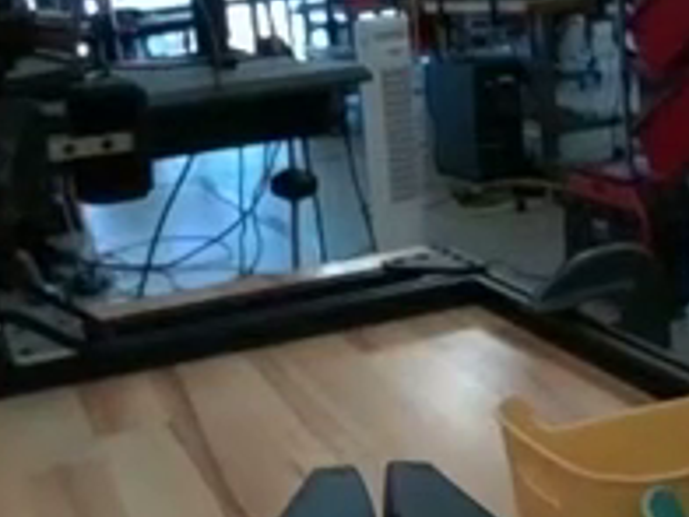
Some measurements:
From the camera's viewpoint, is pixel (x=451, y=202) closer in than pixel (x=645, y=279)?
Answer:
no
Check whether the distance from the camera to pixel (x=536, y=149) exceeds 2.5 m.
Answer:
yes
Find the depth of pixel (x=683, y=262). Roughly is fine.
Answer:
About 3.4 m from the camera.
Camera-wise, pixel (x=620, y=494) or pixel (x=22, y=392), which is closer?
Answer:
Pixel (x=620, y=494), by the look of it.
